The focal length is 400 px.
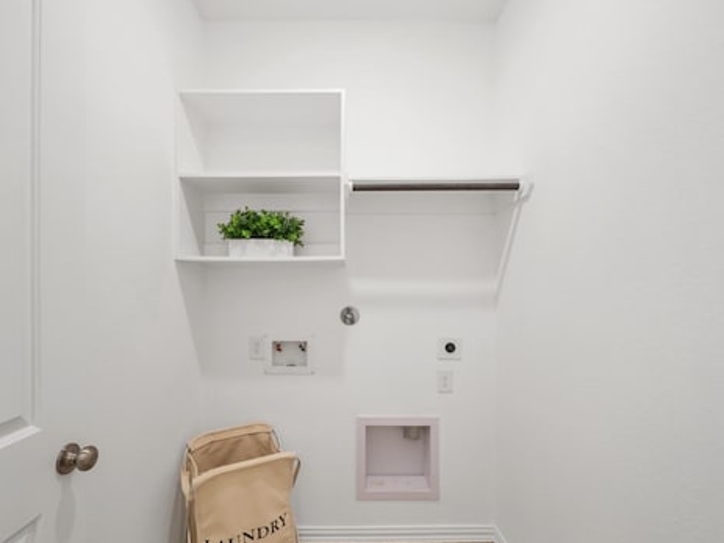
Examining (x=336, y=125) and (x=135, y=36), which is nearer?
(x=135, y=36)

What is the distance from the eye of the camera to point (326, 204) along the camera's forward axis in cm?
199

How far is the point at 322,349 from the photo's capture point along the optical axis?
1981mm

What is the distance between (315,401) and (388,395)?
368 mm

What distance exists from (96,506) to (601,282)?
1.56 metres

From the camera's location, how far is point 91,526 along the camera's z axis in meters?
1.06

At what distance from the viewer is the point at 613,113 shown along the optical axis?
43.8 inches

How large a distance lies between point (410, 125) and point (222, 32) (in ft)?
3.39

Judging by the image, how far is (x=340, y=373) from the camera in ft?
6.50

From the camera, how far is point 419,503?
77.5 inches

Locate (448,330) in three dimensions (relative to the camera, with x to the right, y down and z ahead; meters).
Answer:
(0.42, 0.30, 2.00)

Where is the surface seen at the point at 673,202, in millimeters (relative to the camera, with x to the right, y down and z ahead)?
(668, -146, 893)

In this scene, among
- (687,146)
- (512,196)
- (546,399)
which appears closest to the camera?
(687,146)

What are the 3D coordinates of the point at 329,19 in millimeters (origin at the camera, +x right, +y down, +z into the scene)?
(-165, -1227, 1999)

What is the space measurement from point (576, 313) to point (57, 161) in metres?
1.46

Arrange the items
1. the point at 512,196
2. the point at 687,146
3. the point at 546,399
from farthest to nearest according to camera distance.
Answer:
the point at 512,196 → the point at 546,399 → the point at 687,146

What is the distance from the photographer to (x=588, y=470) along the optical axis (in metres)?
1.19

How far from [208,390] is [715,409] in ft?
6.13

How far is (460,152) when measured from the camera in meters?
2.04

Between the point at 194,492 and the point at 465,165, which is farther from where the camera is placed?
the point at 465,165

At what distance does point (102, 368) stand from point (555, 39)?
1.82m

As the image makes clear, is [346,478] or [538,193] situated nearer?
[538,193]

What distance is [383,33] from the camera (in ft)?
6.61
